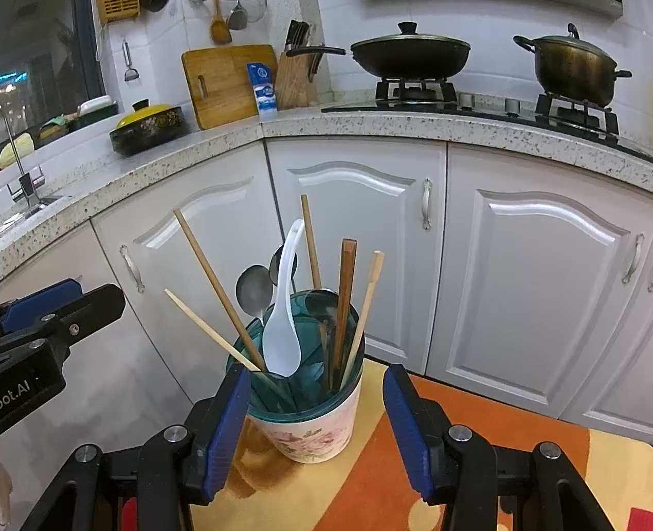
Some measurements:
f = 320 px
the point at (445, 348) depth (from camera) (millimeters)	778
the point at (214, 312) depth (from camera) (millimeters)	746
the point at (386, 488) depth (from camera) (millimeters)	249
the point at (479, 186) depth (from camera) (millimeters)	530
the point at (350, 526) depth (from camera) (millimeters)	218
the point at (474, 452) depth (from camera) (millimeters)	65
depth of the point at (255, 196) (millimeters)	782
